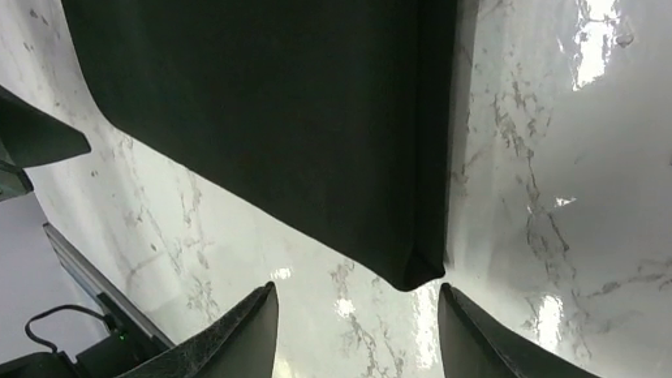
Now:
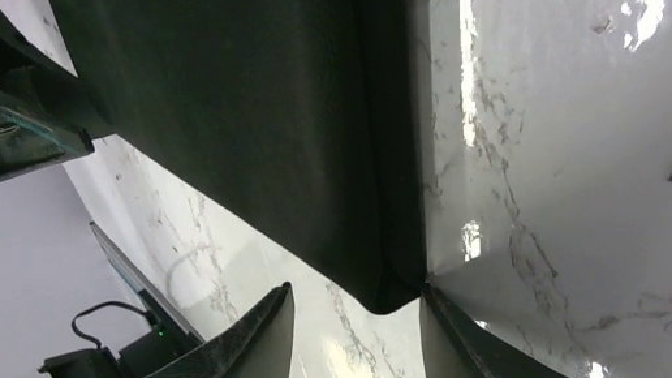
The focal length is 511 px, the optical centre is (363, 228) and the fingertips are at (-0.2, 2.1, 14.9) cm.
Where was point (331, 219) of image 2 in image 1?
[364, 203]
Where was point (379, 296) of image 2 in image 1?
[406, 274]
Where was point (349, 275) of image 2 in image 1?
[377, 256]
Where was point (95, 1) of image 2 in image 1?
[118, 0]
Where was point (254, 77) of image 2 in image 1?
[302, 73]
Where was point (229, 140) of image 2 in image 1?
[260, 131]
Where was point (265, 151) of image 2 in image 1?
[297, 143]
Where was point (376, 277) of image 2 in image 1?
[405, 257]
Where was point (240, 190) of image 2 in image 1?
[263, 179]
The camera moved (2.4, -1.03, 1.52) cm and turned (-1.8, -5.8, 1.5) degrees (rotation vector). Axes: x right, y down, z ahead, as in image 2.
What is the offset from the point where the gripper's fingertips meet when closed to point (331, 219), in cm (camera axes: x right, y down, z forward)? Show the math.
In image 1: (364, 203)
Lens distortion: small
With the camera's turn undone = (364, 203) rotated by (1.8, 5.8, -1.5) degrees = (415, 186)
Disparity in x = 415 - 331 = 84 px
Pixels from centre = 415 - 363 = 52 px
Depth = (focal length · move right - pixels from centre · move ahead) / disparity = (511 · 2.4 - 52 · 1.52) / 84 = (1226.4 - 79.04) / 84 = 1147.36 / 84 = 13.7 cm
Right of the camera = (x - centre x) · depth / focal length = (331 - 363) · 13.7 / 511 = -0.9 cm
Down from the camera = (y - centre y) · depth / focal length = (219 - 228) · 13.7 / 511 = -0.2 cm
From the fingertips = (right, down, depth) - fingertips = (-0.9, -0.2, 13.7) - (-0.2, 2.1, 14.9) = (-0.7, -2.3, -1.2) cm
If I closed now, would that point be between the fingertips? no
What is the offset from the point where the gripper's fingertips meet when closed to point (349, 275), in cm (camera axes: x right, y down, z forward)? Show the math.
In image 1: (377, 256)
Lens distortion: small
With the camera's turn undone = (377, 256) rotated by (1.8, 5.8, -1.5) degrees = (430, 239)
Disparity in x = 430 - 349 = 81 px
Pixels from centre = 430 - 363 = 67 px
Depth = (focal length · move right - pixels from centre · move ahead) / disparity = (511 · 2.4 - 67 · 1.52) / 81 = (1226.4 - 101.84) / 81 = 1124.56 / 81 = 13.9 cm
Right of the camera = (x - centre x) · depth / focal length = (349 - 363) · 13.9 / 511 = -0.4 cm
Down from the camera = (y - centre y) · depth / focal length = (275 - 228) · 13.9 / 511 = 1.3 cm
From the fingertips = (right, down, depth) - fingertips = (-0.4, 1.3, 13.9) - (-0.2, 2.1, 14.9) = (-0.2, -0.8, -1.0) cm
If I closed now, would that point be between the fingertips? maybe
